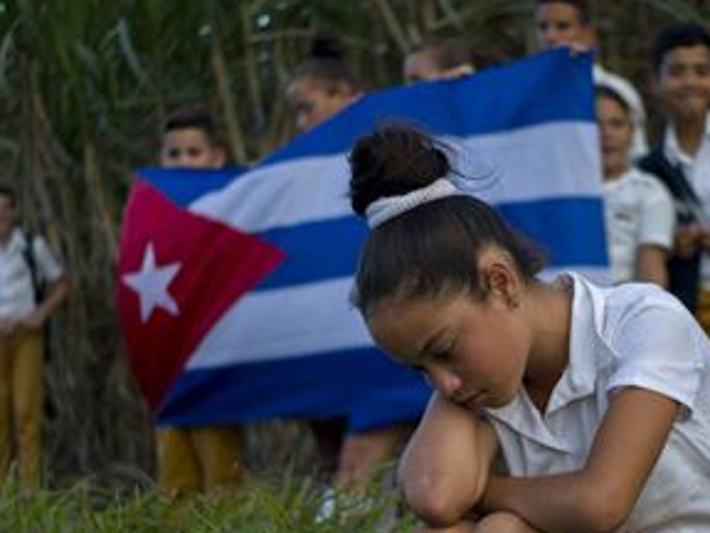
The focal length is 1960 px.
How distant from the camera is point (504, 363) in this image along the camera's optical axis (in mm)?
2663

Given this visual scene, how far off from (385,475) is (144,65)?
2884 mm

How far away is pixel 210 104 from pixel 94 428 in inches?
54.0

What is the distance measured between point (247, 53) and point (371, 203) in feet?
13.8

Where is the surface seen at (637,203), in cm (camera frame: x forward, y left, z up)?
(497, -72, 16)

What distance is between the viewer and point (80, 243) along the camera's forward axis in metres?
7.66

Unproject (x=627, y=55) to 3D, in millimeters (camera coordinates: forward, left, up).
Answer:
(6101, -849, 658)

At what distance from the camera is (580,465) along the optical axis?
2789mm

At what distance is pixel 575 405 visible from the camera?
2.78m

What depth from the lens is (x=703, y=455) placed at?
279cm

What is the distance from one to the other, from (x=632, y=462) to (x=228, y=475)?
134 inches

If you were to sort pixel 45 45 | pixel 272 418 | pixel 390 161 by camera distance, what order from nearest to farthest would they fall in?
pixel 390 161
pixel 272 418
pixel 45 45

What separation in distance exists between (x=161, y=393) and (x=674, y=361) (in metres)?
3.45

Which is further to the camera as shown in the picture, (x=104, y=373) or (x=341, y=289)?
(x=104, y=373)

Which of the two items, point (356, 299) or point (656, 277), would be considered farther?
point (656, 277)

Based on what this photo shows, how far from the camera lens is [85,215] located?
25.3 feet

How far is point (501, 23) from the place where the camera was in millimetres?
6309

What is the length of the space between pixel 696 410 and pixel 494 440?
29 centimetres

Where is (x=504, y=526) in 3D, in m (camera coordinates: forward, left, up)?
(2.58, -0.20, -0.34)

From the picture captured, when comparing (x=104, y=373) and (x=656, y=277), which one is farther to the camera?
(x=104, y=373)

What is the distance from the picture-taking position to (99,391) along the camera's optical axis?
7.66 meters

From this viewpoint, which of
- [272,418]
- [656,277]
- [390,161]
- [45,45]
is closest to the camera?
[390,161]

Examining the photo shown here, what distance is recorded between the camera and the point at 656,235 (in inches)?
193
